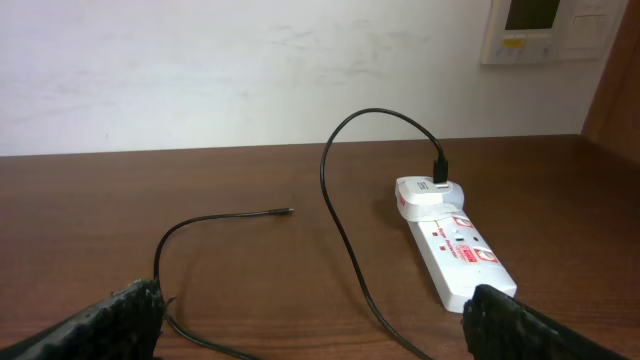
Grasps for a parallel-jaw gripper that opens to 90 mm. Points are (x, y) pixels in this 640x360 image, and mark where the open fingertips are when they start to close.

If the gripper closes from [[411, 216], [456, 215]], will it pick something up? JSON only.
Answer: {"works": false, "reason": "too_narrow"}

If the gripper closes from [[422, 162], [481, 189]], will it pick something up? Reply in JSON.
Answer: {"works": true}

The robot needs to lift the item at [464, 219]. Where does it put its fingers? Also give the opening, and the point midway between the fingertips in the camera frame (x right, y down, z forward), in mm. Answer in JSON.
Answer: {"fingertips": [[395, 218], [471, 213]], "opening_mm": 88, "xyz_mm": [132, 42, 366]}

